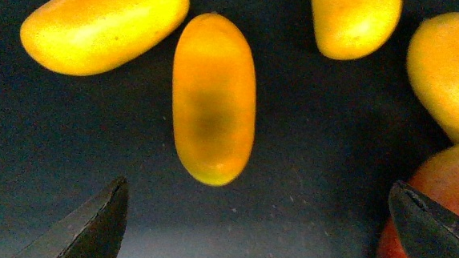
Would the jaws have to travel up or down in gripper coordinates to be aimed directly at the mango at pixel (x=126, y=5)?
up
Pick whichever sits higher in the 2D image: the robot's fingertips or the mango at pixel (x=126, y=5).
the mango at pixel (x=126, y=5)
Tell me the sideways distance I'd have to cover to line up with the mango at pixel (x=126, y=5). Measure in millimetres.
76 millimetres to the left
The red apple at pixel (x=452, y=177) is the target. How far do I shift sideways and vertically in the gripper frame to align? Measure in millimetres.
108 millimetres to the right, 41 millimetres down
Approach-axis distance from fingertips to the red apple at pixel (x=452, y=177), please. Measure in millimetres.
54 millimetres
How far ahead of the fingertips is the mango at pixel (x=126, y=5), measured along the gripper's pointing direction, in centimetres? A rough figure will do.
14 centimetres
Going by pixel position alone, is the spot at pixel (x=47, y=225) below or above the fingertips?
below
